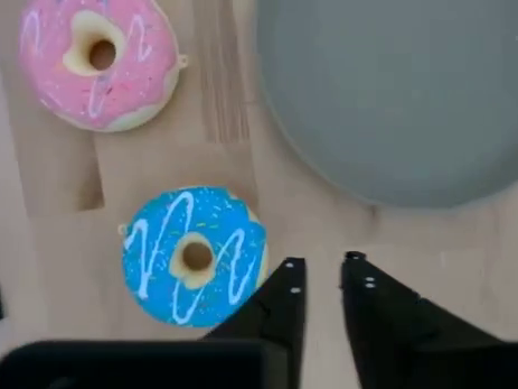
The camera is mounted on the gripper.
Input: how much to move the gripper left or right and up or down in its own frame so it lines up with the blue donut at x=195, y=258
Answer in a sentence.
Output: To center the blue donut at x=195, y=258 on the tool axis, the gripper moves 0.061 meters to the left and 0.040 meters down.
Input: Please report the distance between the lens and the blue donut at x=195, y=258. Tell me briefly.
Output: Around 0.194 meters.
